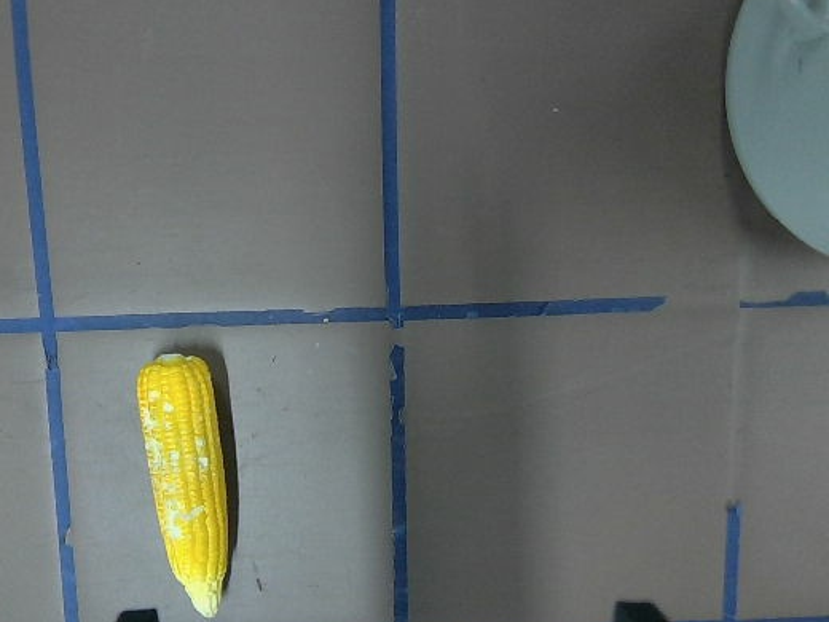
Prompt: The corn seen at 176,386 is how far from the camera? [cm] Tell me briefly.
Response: From where the picture was taken, the corn seen at 176,386 is about 47.2 cm away.

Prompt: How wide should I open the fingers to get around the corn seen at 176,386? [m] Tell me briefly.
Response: Edge to edge, the corn seen at 176,386 spans 0.045 m.

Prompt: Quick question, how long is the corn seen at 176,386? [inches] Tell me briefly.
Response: A ruler laid along the corn seen at 176,386 would read about 7.3 in.

